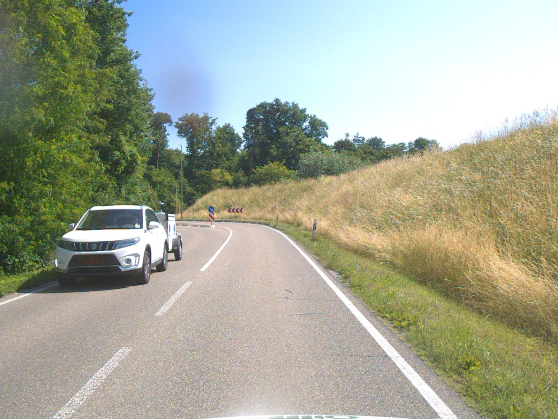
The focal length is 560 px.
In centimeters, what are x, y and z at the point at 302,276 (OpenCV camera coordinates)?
(52, 142, 1262)

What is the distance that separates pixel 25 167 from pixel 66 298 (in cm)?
715

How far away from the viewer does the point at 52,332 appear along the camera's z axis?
704 cm

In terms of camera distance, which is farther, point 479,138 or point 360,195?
point 360,195

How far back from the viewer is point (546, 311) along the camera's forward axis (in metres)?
7.02

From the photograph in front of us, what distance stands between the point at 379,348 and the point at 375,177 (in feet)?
105

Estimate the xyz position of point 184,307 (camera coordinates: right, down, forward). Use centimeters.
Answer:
(-147, 144, 876)

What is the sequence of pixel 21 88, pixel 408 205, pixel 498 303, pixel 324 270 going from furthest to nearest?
pixel 408 205 > pixel 21 88 > pixel 324 270 > pixel 498 303

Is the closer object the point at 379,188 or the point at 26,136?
the point at 26,136

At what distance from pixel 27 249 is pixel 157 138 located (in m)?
30.4

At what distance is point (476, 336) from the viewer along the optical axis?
5.94 m

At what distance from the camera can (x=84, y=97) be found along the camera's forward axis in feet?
66.4

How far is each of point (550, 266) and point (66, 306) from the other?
23.9 ft

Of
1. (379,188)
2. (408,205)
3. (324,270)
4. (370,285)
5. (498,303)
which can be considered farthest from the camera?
(379,188)

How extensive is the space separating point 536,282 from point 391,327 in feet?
7.28

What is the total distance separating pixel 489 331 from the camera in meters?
6.30

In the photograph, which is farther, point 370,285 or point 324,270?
point 324,270

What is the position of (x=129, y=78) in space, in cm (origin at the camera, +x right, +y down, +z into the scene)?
(-836, -699, 3146)

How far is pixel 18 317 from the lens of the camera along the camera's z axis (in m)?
8.23

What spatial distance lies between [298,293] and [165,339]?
3790 mm

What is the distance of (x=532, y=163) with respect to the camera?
15624 mm

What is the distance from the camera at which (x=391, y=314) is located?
7.82 metres

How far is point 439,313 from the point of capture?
24.6ft
